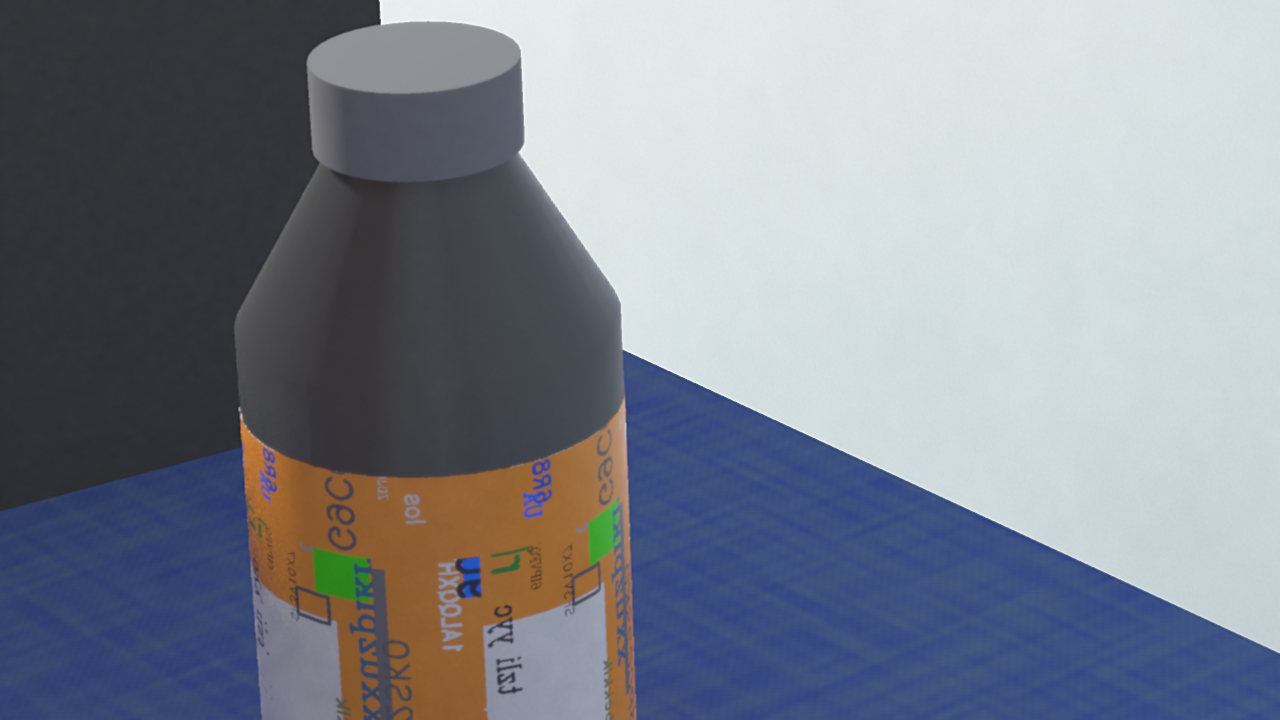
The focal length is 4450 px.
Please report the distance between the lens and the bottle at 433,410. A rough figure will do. 0.61 metres
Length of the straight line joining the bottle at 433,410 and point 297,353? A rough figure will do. 0.02 metres
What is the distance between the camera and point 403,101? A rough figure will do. 0.61 metres
